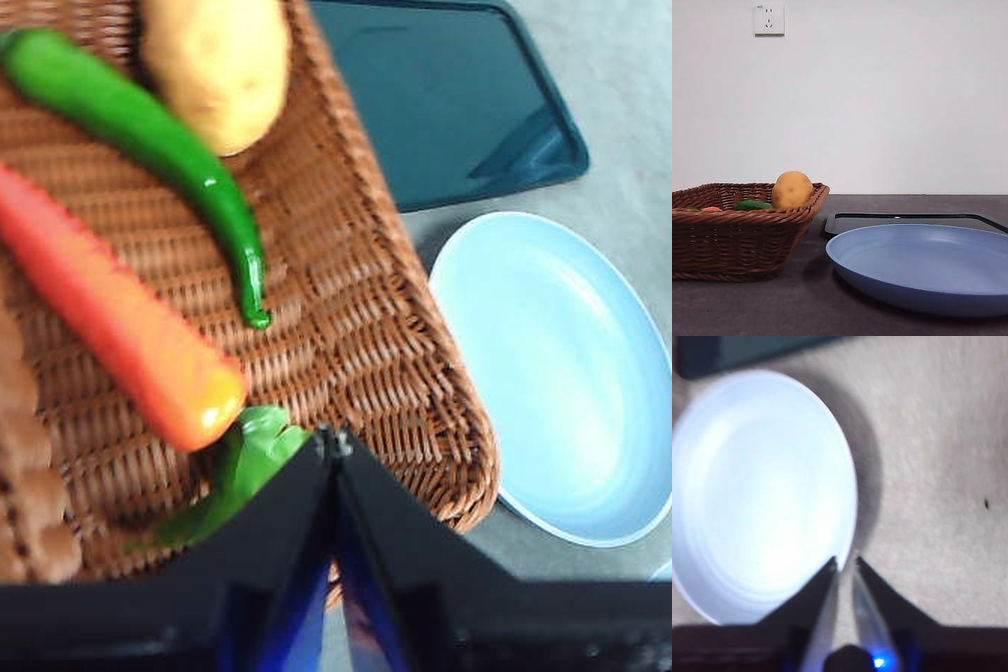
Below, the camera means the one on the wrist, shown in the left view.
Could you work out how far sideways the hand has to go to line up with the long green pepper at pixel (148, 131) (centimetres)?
left by 7.9 centimetres
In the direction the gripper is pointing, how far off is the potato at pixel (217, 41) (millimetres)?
198 millimetres
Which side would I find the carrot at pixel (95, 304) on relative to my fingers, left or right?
left
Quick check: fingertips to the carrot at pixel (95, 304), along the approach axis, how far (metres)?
0.124 metres
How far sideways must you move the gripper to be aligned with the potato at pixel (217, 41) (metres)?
left by 0.049 metres
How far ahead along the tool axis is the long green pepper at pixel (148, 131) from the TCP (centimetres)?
18.5 centimetres
